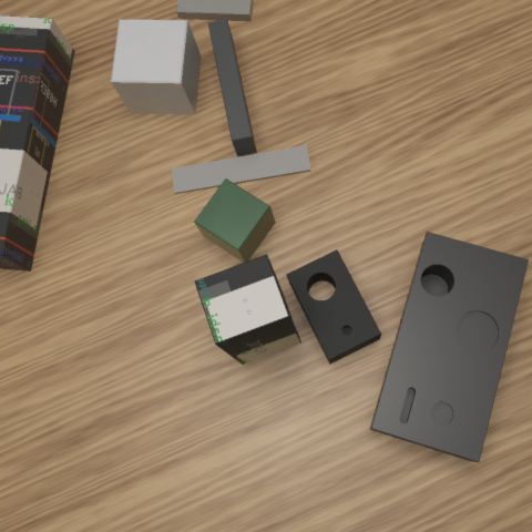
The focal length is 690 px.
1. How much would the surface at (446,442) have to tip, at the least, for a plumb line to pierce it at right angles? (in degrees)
approx. 0 degrees
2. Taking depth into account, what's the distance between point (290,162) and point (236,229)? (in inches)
approx. 3.6 inches
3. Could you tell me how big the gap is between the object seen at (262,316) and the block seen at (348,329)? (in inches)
approx. 0.3 inches
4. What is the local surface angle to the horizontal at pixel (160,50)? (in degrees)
approx. 0 degrees
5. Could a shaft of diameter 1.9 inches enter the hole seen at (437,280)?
no
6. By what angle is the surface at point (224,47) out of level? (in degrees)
approx. 0 degrees
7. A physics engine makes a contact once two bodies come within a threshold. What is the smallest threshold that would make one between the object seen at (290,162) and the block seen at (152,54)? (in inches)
approx. 1.9 inches
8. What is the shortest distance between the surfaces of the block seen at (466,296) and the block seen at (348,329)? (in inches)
approx. 0.5 inches
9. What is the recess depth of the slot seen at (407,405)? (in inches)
approx. 0.5 inches
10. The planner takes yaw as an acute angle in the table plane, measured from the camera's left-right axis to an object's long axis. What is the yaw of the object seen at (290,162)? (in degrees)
approx. 8 degrees
